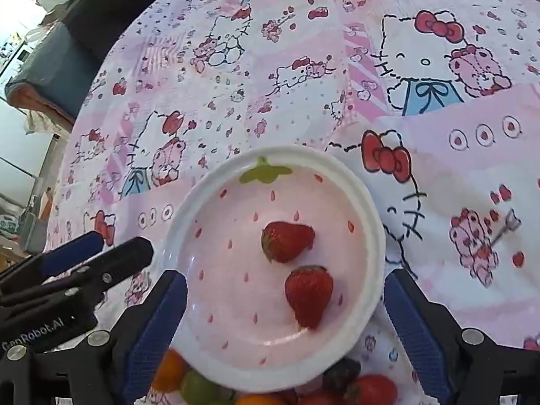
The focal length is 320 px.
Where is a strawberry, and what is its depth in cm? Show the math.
Position in the image: (285, 240)
Endpoints: (261, 238), (311, 247)
Span in the image = sqrt((311 - 261)^2 + (247 - 238)^2) = 51 px
Actual span: about 4.0 cm
Depth = focal length * actual span / span in the image = 320 * 4.0 / 51 = 25.1 cm
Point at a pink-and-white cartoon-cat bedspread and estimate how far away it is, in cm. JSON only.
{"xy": [501, 57], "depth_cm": 20.5}
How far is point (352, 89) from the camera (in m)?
0.262
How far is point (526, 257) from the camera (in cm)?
15.6
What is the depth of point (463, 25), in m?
0.236
